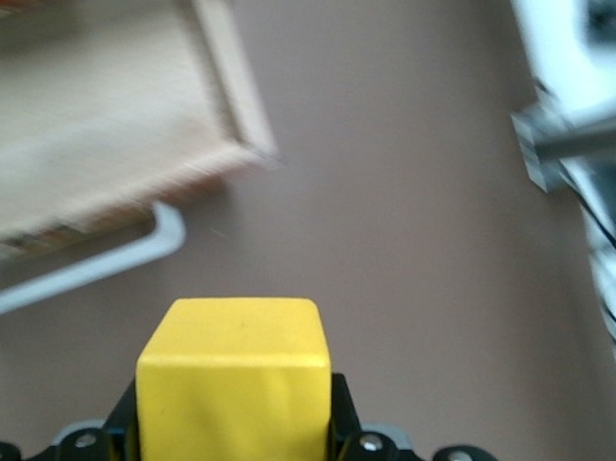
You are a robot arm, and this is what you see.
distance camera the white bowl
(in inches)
not in the image
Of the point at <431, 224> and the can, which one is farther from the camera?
no can in view
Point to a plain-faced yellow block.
<233, 404>
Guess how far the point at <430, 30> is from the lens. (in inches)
approximately 21.4 in
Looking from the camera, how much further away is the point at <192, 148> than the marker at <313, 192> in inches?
marker not found
